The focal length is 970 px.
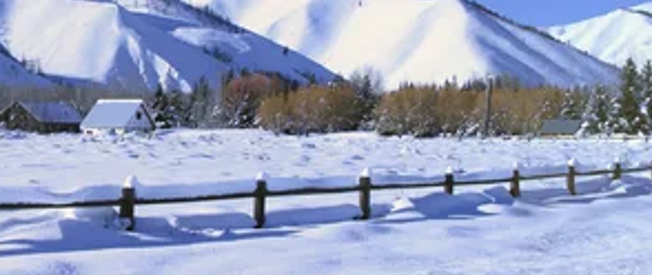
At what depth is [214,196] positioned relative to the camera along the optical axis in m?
15.3

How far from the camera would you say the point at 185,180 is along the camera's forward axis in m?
24.7

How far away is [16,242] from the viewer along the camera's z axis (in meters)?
13.1

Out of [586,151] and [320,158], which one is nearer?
[320,158]

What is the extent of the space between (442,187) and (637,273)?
998 cm

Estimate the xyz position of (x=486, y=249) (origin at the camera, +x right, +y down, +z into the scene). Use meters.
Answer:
(2.32, 1.63, 14.75)

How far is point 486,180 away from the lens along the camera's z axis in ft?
71.7

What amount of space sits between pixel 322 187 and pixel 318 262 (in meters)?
4.86

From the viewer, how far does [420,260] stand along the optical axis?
13.4 m

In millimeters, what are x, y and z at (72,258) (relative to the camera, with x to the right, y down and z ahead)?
(-3207, 1537, 12113)

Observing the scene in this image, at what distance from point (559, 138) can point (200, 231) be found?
7084cm

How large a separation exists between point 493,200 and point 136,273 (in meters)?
10.8

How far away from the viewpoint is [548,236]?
1635 cm

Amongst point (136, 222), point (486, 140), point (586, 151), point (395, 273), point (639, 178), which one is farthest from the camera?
point (486, 140)

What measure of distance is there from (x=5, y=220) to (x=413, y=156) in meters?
32.2

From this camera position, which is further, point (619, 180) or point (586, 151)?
point (586, 151)

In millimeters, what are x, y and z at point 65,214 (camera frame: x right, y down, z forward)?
(-3938, 1169, 14456)

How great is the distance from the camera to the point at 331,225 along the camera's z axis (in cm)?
1635

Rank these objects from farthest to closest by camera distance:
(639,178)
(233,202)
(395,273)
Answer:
1. (639,178)
2. (233,202)
3. (395,273)

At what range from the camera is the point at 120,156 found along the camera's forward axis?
127 ft

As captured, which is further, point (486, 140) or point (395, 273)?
point (486, 140)

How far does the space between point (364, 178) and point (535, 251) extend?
3.77 metres

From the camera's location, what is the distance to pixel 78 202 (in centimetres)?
1365
